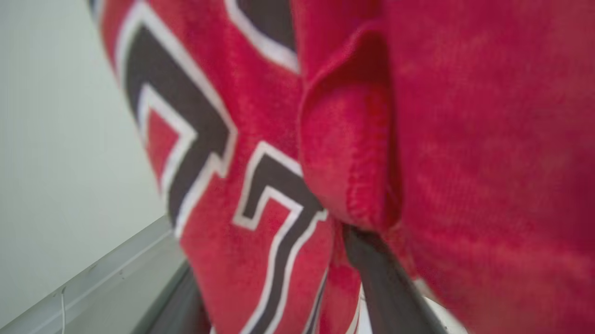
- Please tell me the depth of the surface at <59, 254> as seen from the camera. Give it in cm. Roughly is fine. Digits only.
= 52
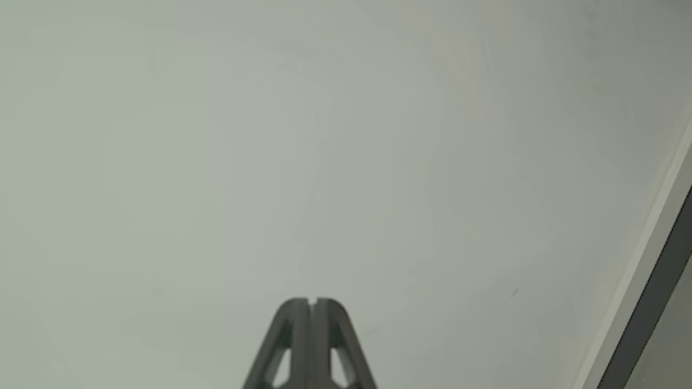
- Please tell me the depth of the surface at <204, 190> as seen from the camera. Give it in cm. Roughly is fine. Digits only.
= 57
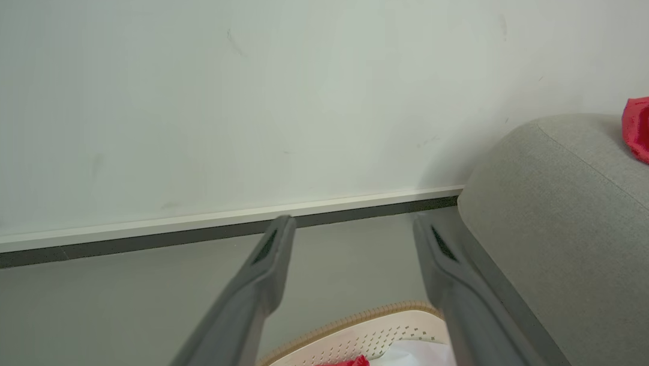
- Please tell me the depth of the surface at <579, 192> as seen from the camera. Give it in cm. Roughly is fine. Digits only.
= 37
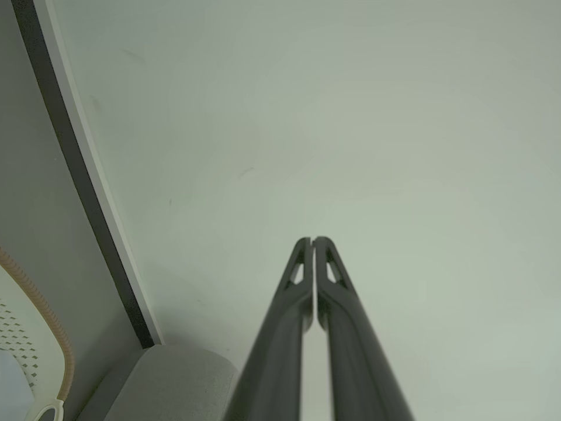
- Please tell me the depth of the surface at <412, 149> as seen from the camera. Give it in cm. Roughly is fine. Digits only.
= 53
